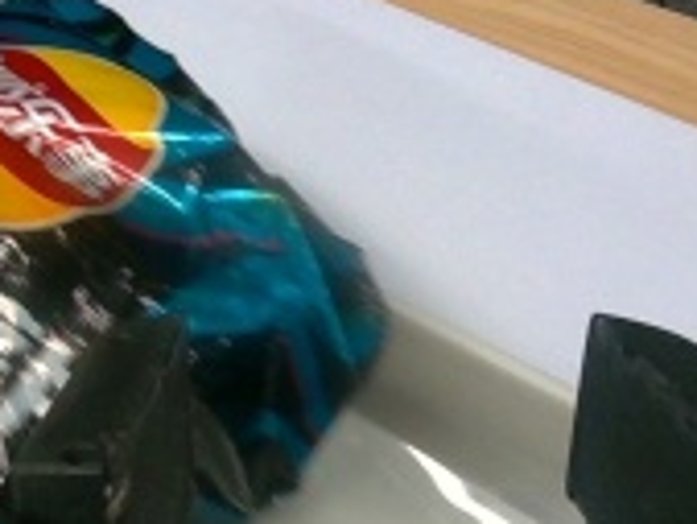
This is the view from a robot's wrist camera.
extra camera distance pixel column 459, row 303 compared to pixel column 633, row 497 (mm): 192
extra camera distance pixel column 583, row 278 compared to pixel column 200, row 233 (mm): 103
extra camera distance pixel column 154, row 299 compared to pixel column 661, row 513 (mm): 90
